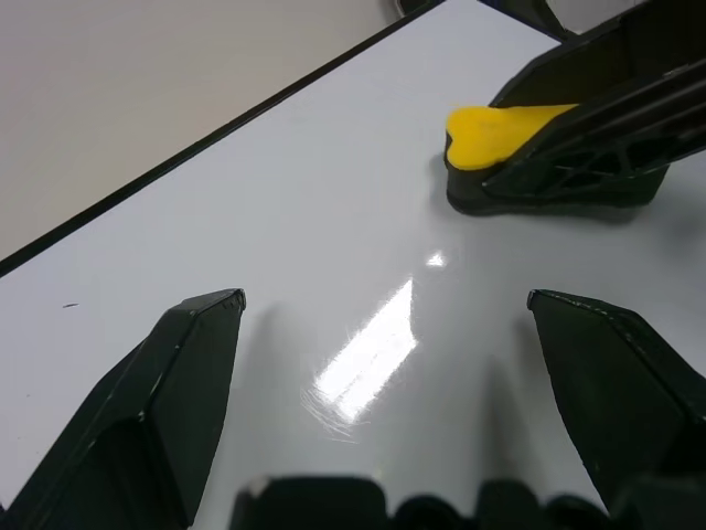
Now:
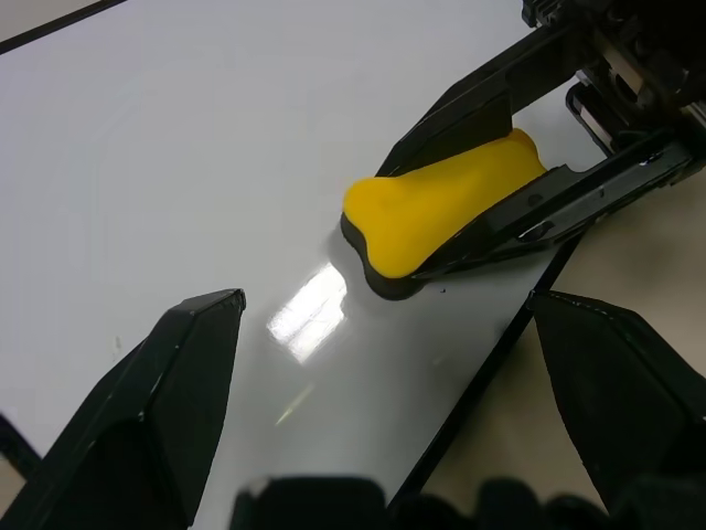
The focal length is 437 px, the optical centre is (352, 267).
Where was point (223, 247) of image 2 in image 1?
[375, 410]
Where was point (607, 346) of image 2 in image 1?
on the gripper
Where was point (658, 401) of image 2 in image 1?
on the gripper
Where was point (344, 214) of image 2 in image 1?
moved
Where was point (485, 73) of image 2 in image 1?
moved
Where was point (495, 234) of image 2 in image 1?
moved
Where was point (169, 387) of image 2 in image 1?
on the gripper
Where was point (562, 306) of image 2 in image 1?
on the gripper
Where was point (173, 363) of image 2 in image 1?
on the gripper
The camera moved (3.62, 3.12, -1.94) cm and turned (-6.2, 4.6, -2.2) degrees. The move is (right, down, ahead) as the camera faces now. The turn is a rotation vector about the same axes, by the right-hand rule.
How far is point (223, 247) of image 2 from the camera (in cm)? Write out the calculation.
Match in image 1: (375, 410)
Lens distortion: small
Without the rotation = (375, 410) rotated by (6.2, -4.6, 2.2) degrees = (335, 359)
Parallax in x = 335 - 223 = 112 px
Pixels from centre = 335 - 352 = -17 px
Depth = (focal length * move right - pixels from centre * move ahead) / parallax = (437 * 3.62 - (-17) * (-1.94)) / 112 = (1581.94 - 32.98) / 112 = 1548.96 / 112 = 13.8 cm
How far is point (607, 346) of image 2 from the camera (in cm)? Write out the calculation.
Match in image 1: it moves with the camera, so can't triangulate
Depth by eye ≈ 7.4 cm
